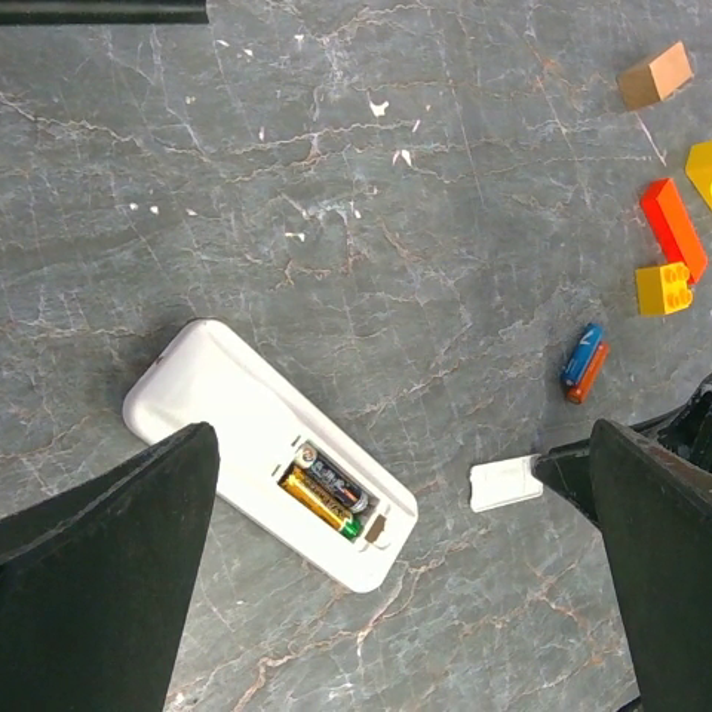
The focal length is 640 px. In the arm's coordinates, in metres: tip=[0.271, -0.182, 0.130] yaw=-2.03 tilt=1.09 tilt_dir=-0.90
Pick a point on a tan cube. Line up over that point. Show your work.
Tan cube: at (660, 74)
Where the gripper would land: (204, 421)
Error right in the picture: about 0.282 m
Error up in the picture: about 0.210 m
Picture right, in the arm's axes = (cos(yaw), sin(yaw)) = (cos(-2.03), sin(-2.03)) = (-0.443, -0.896)
Picture up, in the arm's axes = (-sin(yaw), cos(yaw)) = (0.896, -0.443)
Move = error right * picture right + error up * picture up = 0.282 * (-0.443, -0.896) + 0.210 * (0.896, -0.443) = (0.063, -0.346) m
Goal = tip + move = (0.271, -0.182) + (0.063, -0.346) = (0.334, -0.528) m
Distance to move = sqrt(0.063^2 + (-0.346)^2) = 0.352 m
Already lined up (within 0.02 m)? 0.352 >= 0.02, so no
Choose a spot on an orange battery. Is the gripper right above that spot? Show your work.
Orange battery: at (577, 392)
Where the gripper would land: (204, 421)
Error right in the picture: about 0.221 m
Error up in the picture: about 0.009 m
Picture right, in the arm's axes = (cos(yaw), sin(yaw)) = (cos(-2.03), sin(-2.03)) = (-0.443, -0.896)
Picture up, in the arm's axes = (-sin(yaw), cos(yaw)) = (0.896, -0.443)
Move = error right * picture right + error up * picture up = 0.221 * (-0.443, -0.896) + 0.009 * (0.896, -0.443) = (-0.090, -0.202) m
Goal = tip + move = (0.271, -0.182) + (-0.090, -0.202) = (0.181, -0.384) m
Distance to move = sqrt((-0.090)^2 + (-0.202)^2) = 0.221 m
Lined up (within 0.02 m)? 0.221 >= 0.02, so no
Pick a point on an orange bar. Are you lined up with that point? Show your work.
Orange bar: at (660, 200)
Where the gripper would land: (204, 421)
Error right in the picture: about 0.305 m
Error up in the picture: about 0.135 m
Picture right, in the arm's axes = (cos(yaw), sin(yaw)) = (cos(-2.03), sin(-2.03)) = (-0.443, -0.896)
Picture up, in the arm's axes = (-sin(yaw), cos(yaw)) = (0.896, -0.443)
Move = error right * picture right + error up * picture up = 0.305 * (-0.443, -0.896) + 0.135 * (0.896, -0.443) = (-0.014, -0.333) m
Goal = tip + move = (0.271, -0.182) + (-0.014, -0.333) = (0.257, -0.515) m
Distance to move = sqrt((-0.014)^2 + (-0.333)^2) = 0.333 m
Lined up (within 0.02 m)? 0.333 >= 0.02, so no
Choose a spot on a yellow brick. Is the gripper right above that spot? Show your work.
Yellow brick: at (665, 295)
Where the gripper would land: (204, 421)
Error right in the picture: about 0.299 m
Error up in the picture: about 0.071 m
Picture right, in the arm's axes = (cos(yaw), sin(yaw)) = (cos(-2.03), sin(-2.03)) = (-0.443, -0.896)
Picture up, in the arm's axes = (-sin(yaw), cos(yaw)) = (0.896, -0.443)
Move = error right * picture right + error up * picture up = 0.299 * (-0.443, -0.896) + 0.071 * (0.896, -0.443) = (-0.069, -0.299) m
Goal = tip + move = (0.271, -0.182) + (-0.069, -0.299) = (0.202, -0.481) m
Distance to move = sqrt((-0.069)^2 + (-0.299)^2) = 0.307 m
Lined up (within 0.02 m)? 0.307 >= 0.02, so no
